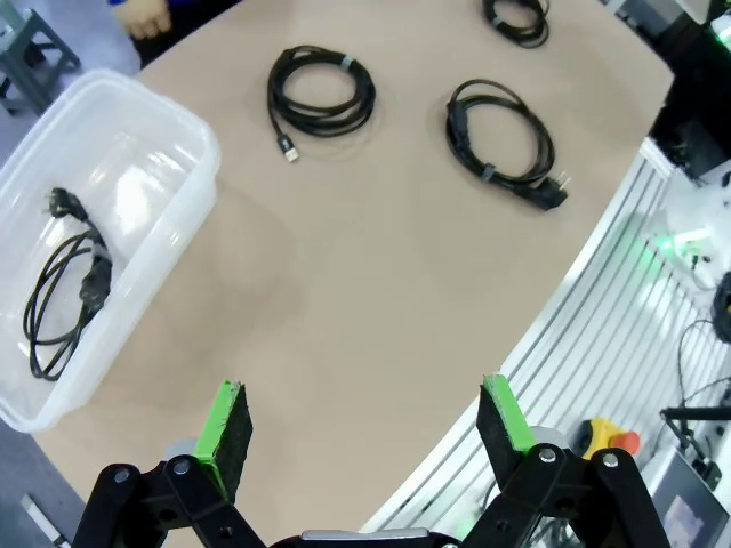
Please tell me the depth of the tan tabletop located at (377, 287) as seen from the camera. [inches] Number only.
17.4
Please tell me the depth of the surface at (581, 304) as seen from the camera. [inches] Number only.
25.0
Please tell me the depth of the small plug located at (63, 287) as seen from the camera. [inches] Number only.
15.2
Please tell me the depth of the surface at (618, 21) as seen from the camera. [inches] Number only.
24.4
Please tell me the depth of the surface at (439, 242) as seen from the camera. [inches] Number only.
18.2
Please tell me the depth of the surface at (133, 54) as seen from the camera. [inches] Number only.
56.6
